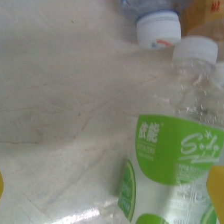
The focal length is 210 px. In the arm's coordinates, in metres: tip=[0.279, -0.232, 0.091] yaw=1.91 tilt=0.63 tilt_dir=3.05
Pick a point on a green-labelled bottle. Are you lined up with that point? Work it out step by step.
Green-labelled bottle: at (174, 162)
Spot straight below the gripper: (77, 153)
Offset right in the image: about 0.047 m
Offset up in the image: about 0.001 m
Image right, in the arm's axes = (cos(yaw), sin(yaw)) = (cos(1.91), sin(1.91)) = (-0.333, 0.943)
Image up, in the arm's axes = (-sin(yaw), cos(yaw)) = (-0.943, -0.333)
Move = offset right * image right + offset up * image up = 0.047 * (-0.333, 0.943) + 0.001 * (-0.943, -0.333) = (-0.017, 0.044) m
Target = tip + move = (0.279, -0.232) + (-0.017, 0.044) = (0.262, -0.188) m
Length of the move = sqrt((-0.017)^2 + 0.044^2) = 0.047 m
Lined up (within 0.02 m)? 0.047 >= 0.02, so no
